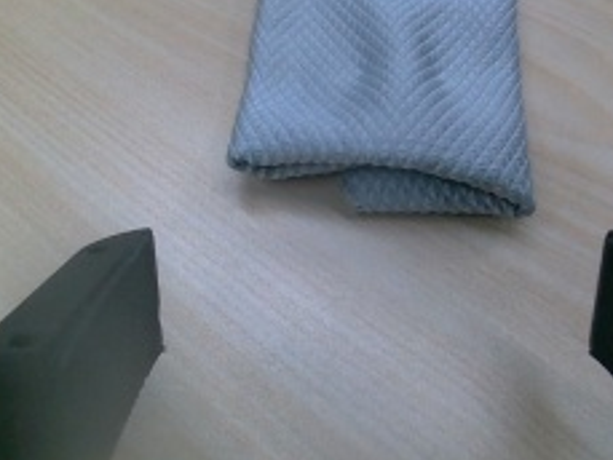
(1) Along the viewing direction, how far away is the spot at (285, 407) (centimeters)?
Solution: 11.8 cm
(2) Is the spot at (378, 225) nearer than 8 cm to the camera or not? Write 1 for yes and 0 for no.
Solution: 0
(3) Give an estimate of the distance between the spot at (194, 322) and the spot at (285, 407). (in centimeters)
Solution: 2.8 cm
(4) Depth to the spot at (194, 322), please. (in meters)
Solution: 0.128 m
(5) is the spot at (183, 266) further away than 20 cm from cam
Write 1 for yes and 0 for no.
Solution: 0
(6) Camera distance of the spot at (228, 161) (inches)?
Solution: 5.4 in
